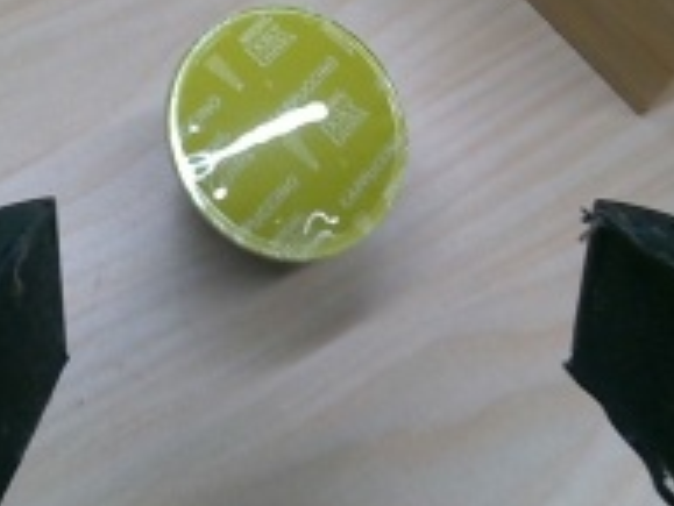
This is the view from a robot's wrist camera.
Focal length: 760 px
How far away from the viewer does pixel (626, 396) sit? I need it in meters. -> 0.095 meters
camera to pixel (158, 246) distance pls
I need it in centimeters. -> 17.4 centimeters
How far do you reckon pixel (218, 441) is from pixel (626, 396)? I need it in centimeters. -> 8.9 centimeters
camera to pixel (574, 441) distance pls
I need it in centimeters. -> 17.0 centimeters
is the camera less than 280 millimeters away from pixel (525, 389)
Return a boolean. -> true
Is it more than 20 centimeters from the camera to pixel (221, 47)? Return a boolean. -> false
